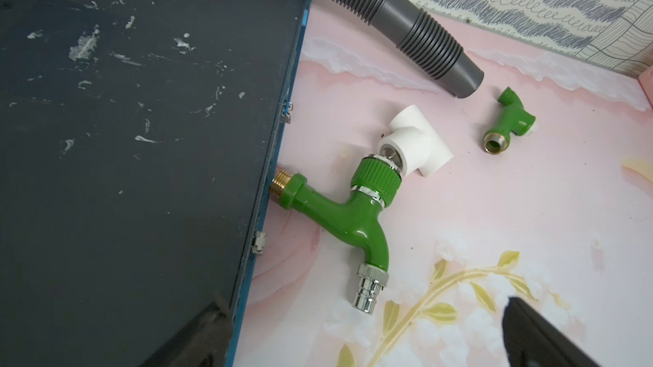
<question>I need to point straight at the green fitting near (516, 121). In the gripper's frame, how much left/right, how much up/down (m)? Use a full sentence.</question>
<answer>In gripper coordinates, pointing the fingers straight at the green fitting near (516, 121) calls for a shift of 0.177 metres right and 0.030 metres down.</answer>
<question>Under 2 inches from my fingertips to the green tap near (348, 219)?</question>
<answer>no</answer>
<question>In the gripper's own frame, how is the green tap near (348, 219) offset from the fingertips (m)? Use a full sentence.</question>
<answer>The fingertips will meet the green tap near (348, 219) after a gripper-frame move of 0.015 metres left, 0.051 metres down and 0.110 metres forward.</answer>
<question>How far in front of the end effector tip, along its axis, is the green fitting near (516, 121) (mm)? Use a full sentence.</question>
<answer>Along where the gripper points, the separation between its tips and the green fitting near (516, 121) is 254 millimetres.</answer>
